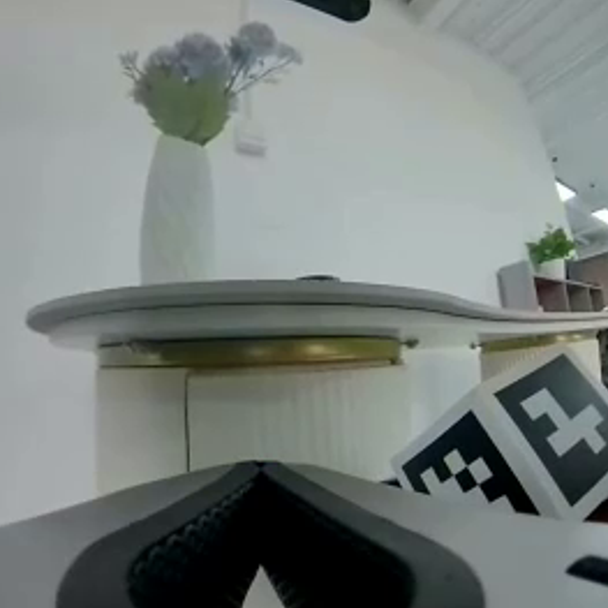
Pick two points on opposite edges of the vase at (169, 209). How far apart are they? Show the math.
Physical span: about 6.6 cm
Edge pixels: (144, 209), (211, 209)
Apparent span = 211 - 144 = 67 px
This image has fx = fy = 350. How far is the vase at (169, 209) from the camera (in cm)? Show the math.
Depth = focal length * physical span / apparent span = 350 * 6.6 / 67 = 34.5 cm
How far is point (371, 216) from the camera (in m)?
1.079
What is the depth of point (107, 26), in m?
0.908
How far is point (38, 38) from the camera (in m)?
0.827
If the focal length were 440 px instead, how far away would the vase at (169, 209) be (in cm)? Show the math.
Depth = focal length * physical span / apparent span = 440 * 6.6 / 67 = 43.3 cm
